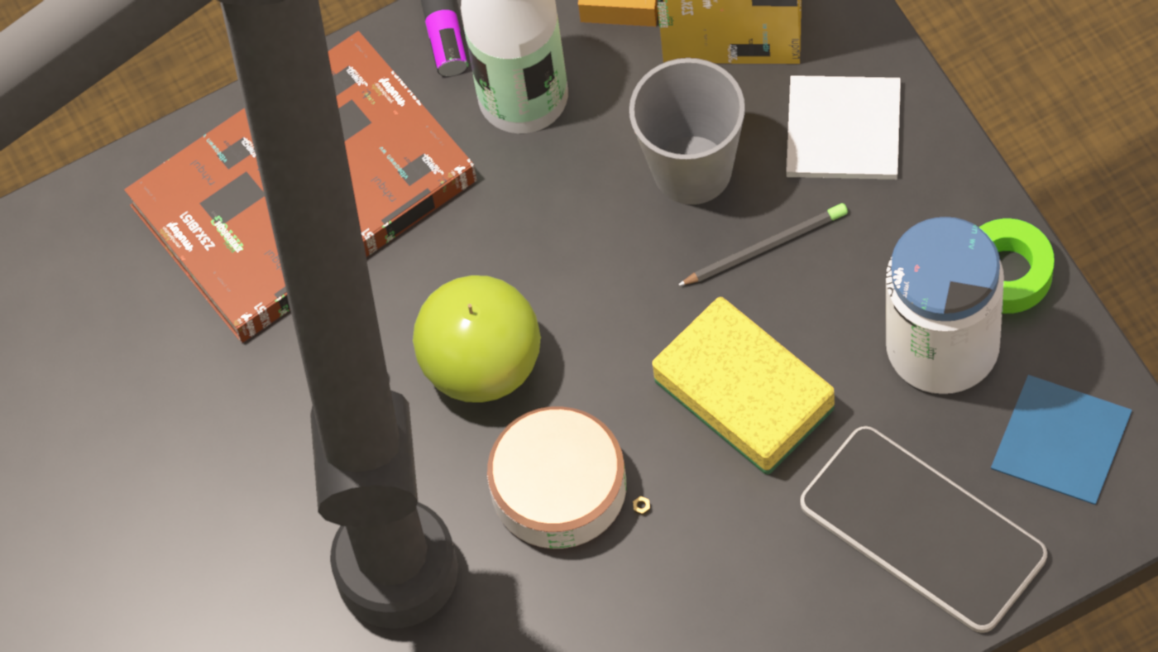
**In this picture, how far from the camera is the cup seen at (688,127)?**
around 254 centimeters

**Is the surface at (290,188) further back in the scene than the pencil seen at (767,244)?**
no

**How far is the cup seen at (688,127) away from the book seen at (229,203)?**
around 30 centimeters

**What depth does the camera see the tile seen at (1061,439) at?**
around 243 centimeters

